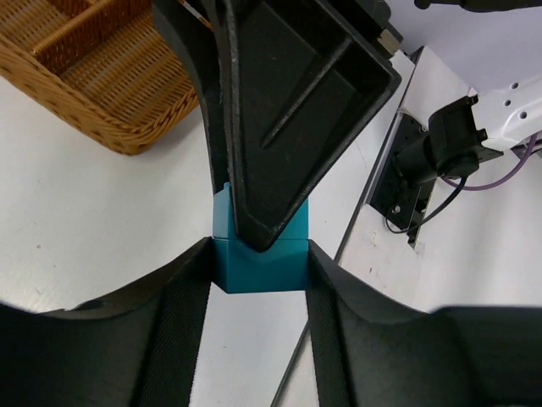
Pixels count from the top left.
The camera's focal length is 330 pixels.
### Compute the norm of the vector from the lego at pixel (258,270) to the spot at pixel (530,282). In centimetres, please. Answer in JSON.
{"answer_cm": 69.9}

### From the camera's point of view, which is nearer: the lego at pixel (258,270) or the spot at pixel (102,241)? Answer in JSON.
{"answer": "lego at pixel (258,270)"}

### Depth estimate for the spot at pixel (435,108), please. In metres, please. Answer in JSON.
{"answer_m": 0.606}

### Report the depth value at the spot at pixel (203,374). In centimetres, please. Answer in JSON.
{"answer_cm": 32.9}

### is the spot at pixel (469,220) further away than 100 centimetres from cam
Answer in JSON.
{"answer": false}

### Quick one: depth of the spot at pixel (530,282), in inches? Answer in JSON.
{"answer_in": 23.9}

